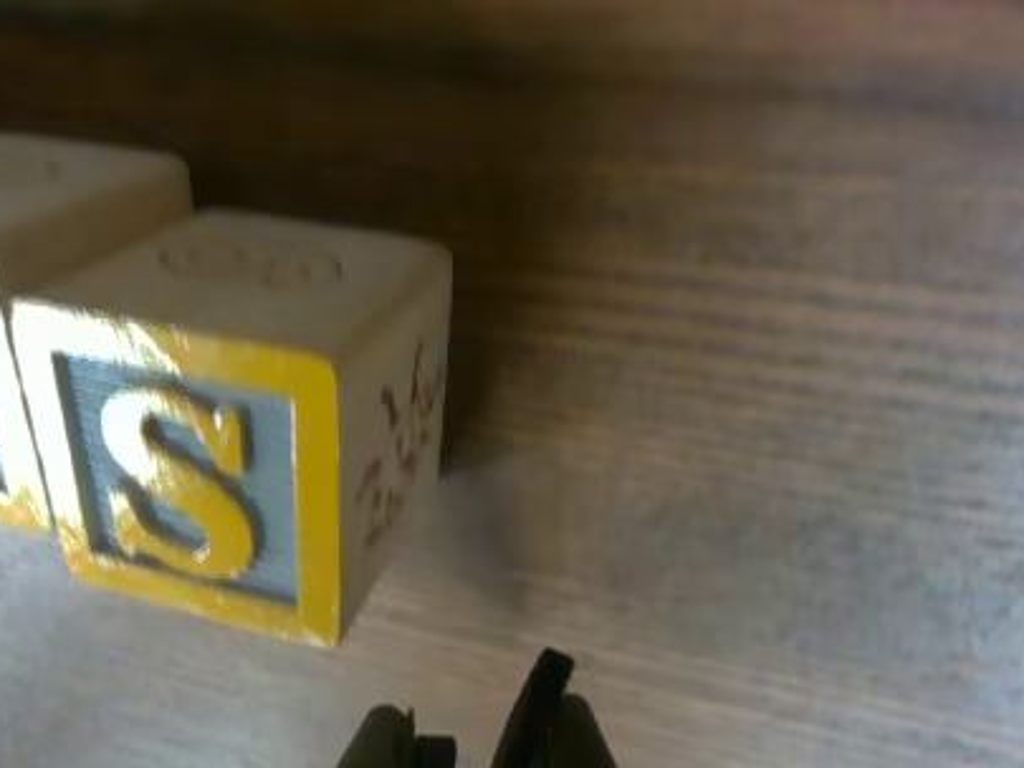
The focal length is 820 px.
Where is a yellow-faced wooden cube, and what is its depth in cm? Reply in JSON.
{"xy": [233, 352], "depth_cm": 6.5}
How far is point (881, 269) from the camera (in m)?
0.07
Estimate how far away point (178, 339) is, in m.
0.07
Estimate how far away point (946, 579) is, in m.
0.09
